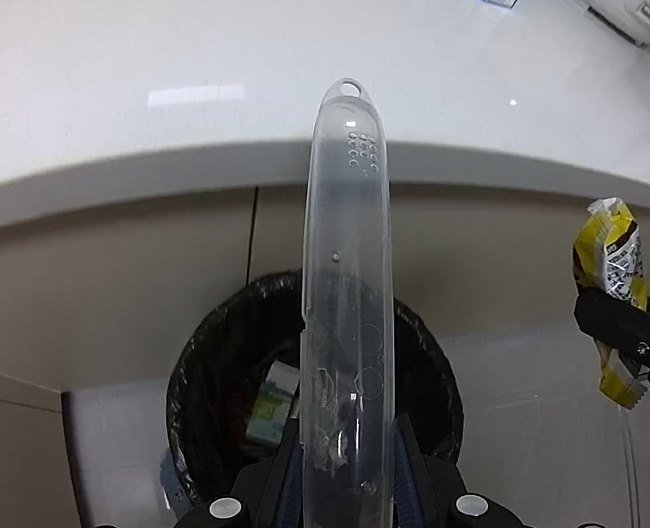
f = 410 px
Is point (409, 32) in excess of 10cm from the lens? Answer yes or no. yes
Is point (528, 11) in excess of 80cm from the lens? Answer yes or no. no
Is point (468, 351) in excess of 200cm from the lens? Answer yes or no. no
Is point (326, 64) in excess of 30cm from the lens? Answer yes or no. no
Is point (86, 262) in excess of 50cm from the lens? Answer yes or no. no
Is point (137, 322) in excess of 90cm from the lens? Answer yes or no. no
